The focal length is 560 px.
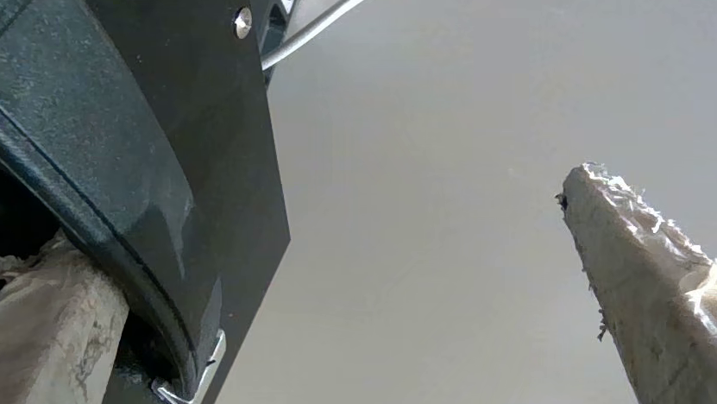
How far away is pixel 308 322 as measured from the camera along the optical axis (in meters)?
0.46

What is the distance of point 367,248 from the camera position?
45.5cm

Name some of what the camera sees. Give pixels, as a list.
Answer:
- black case (101,123)

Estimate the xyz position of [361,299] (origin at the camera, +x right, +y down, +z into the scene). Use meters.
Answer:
(0.002, 0.079, 0.454)

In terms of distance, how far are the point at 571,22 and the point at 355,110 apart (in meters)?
0.17

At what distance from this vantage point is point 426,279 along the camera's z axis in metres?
0.45

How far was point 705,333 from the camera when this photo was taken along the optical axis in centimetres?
8.3

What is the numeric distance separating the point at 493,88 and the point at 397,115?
76mm

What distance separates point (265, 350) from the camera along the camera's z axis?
46.9 cm

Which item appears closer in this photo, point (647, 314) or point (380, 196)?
point (647, 314)

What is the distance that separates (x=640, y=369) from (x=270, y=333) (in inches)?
15.76

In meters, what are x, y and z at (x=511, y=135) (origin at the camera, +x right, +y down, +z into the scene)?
(0.115, -0.050, 0.437)

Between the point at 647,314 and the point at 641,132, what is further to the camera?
the point at 641,132

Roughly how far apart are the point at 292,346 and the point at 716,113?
35.8cm

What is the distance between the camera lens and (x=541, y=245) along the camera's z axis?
428 millimetres

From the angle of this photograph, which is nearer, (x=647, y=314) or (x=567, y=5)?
(x=647, y=314)

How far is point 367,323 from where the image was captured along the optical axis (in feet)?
1.48

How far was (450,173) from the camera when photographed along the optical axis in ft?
1.46
